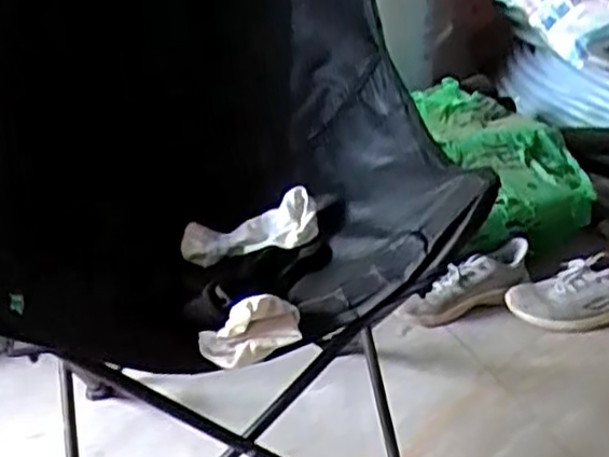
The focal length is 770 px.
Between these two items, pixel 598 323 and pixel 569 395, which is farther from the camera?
pixel 598 323

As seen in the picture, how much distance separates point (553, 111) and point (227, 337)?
156.9 cm

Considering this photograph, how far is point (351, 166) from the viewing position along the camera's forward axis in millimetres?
1162

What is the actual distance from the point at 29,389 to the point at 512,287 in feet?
2.969

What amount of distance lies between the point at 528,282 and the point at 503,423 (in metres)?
0.423

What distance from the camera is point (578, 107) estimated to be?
207.6 centimetres

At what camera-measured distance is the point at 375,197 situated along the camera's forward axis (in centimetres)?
102.0

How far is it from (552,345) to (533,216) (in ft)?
1.041

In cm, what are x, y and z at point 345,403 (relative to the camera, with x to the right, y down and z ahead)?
(6.4, 27.4, 120.9)

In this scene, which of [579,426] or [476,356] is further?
[476,356]

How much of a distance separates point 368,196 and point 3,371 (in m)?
0.641

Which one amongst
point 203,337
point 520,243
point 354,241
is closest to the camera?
point 203,337

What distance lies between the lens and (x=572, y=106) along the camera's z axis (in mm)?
2090

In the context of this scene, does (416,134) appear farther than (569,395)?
No

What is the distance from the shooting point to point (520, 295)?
59.37 inches

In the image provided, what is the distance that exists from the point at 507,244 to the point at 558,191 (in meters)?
0.195

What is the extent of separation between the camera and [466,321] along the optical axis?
58.31 inches

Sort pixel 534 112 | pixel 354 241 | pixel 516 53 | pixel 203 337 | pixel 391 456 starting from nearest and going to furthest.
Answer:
pixel 203 337 → pixel 354 241 → pixel 391 456 → pixel 534 112 → pixel 516 53

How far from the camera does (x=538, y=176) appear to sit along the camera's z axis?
5.418 ft

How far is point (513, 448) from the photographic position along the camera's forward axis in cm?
112.6

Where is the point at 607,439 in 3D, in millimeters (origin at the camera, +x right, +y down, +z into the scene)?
(449, 312, 1130)

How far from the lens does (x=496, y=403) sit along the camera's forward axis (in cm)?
123.2

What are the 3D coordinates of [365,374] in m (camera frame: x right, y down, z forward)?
(0.100, 0.237, 1.250)
